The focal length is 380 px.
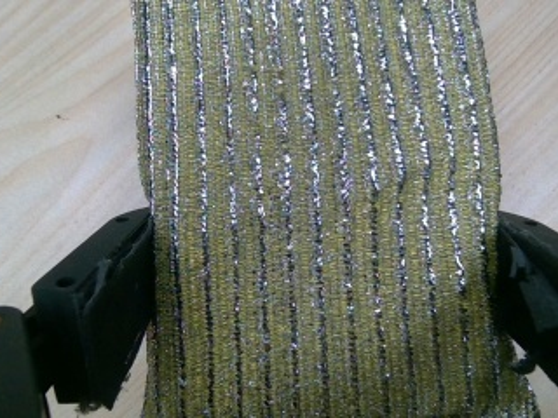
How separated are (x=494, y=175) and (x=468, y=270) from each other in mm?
22

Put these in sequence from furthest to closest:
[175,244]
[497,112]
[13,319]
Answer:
1. [497,112]
2. [175,244]
3. [13,319]

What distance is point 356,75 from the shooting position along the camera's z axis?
3.34 inches

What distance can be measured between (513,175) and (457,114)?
6.7 cm

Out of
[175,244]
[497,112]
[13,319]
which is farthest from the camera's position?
[497,112]

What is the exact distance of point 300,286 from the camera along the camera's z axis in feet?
0.261

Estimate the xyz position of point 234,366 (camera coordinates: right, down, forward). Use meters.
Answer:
(-0.009, 0.033, 0.078)

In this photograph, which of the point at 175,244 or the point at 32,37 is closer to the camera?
the point at 175,244

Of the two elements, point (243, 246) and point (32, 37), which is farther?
point (32, 37)

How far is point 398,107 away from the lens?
0.083m

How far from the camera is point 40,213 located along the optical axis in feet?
0.454

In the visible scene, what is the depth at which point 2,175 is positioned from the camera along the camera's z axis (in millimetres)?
142

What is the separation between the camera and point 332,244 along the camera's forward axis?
8.0cm

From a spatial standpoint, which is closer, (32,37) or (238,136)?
(238,136)

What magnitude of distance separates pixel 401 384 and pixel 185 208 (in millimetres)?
58

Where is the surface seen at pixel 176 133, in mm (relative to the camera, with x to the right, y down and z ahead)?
(-22, -17, 83)

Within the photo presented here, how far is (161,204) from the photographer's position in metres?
0.083

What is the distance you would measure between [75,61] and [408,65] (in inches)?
5.05

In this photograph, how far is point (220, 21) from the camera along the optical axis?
8.8 centimetres

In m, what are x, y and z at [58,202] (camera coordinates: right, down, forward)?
(-0.080, -0.002, 0.139)

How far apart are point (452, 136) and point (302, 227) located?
39 millimetres

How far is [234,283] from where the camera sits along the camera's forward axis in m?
0.080

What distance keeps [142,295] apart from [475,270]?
7.0 centimetres
